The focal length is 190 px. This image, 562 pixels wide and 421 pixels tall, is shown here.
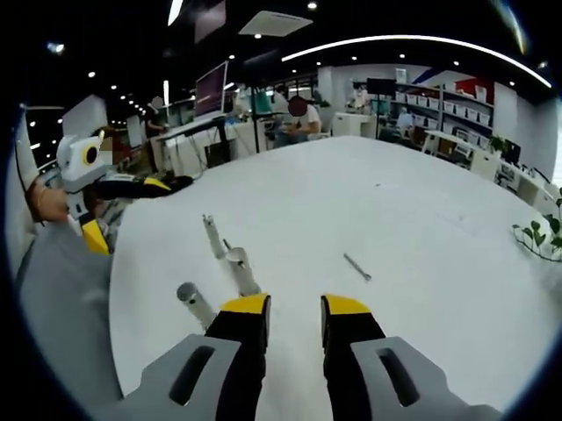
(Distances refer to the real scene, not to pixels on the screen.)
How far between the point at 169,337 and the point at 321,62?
22.322ft

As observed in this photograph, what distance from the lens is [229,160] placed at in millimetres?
921

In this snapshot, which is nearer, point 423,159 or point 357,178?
point 357,178

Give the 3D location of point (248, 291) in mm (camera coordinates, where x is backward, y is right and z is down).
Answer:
(-180, -44, 81)

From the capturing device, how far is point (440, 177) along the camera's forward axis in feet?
1.505

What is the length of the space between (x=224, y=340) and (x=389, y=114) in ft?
16.598

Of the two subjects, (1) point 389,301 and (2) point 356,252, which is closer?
(1) point 389,301

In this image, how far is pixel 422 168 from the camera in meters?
0.521

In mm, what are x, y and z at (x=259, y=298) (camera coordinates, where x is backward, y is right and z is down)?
(-100, -18, 49)

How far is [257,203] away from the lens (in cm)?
37.0

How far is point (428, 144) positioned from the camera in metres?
2.189

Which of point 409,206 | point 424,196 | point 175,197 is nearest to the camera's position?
point 409,206

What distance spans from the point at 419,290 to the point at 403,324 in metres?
0.053

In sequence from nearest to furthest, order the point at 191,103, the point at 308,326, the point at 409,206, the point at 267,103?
the point at 308,326 → the point at 409,206 → the point at 267,103 → the point at 191,103

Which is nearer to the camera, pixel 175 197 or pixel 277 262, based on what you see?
pixel 277 262

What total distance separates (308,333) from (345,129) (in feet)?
11.652

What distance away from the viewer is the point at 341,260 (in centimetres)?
22.9

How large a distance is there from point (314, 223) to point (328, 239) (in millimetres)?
45

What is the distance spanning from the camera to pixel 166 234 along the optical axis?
29.5 centimetres

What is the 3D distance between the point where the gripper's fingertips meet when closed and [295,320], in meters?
0.059

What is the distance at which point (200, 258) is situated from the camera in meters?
0.244

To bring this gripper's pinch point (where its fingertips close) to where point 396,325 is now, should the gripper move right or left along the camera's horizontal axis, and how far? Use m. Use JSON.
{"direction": "right", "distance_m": 0.104}

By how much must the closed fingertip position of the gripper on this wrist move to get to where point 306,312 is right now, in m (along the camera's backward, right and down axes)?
(-0.046, 0.013, 0.039)

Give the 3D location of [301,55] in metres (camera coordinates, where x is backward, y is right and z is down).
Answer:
(-4.194, 0.364, -4.913)

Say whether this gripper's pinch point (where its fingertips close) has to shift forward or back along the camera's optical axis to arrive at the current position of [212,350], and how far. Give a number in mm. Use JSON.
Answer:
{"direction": "back", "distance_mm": 72}

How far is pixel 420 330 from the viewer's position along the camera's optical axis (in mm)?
129

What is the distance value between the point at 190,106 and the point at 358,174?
5397 mm
